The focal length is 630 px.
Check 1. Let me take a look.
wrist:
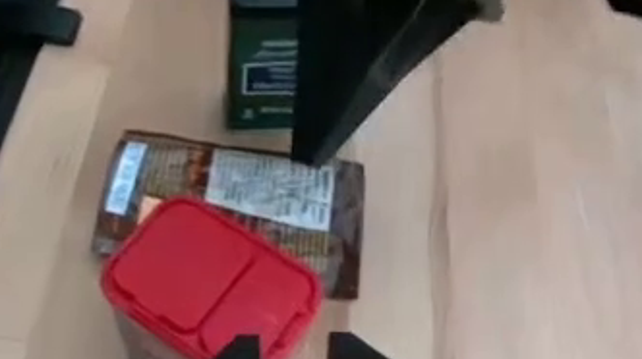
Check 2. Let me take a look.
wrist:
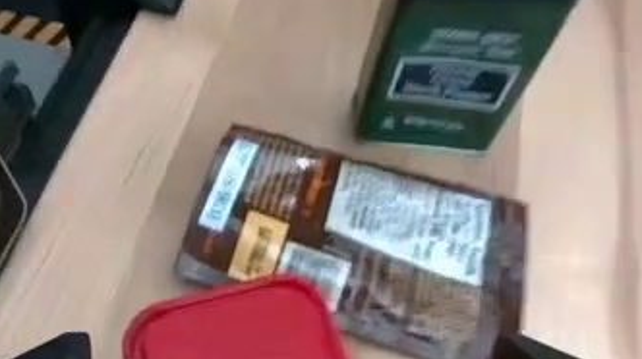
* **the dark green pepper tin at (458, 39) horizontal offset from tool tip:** right: 7 cm
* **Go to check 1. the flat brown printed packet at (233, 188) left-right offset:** left: 1 cm
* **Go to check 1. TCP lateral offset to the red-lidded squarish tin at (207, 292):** left: 2 cm
